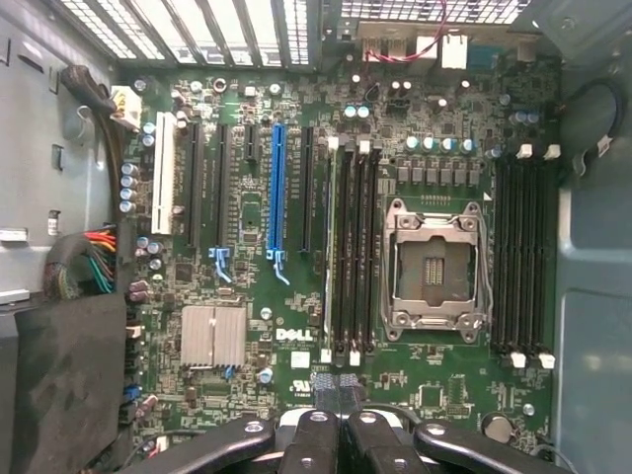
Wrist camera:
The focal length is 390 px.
[request] what move in the camera's directions, left/right, up/down and forward/back, gets the CPU socket at (434,266) to where the heatsink at (213,337) is?
[reply] Left 16.2 cm / down 5.1 cm / back 0.7 cm
[request] Would the heatsink at (213,337) turn out narrow enough for fingers spreading to 8 cm?
[reply] Yes
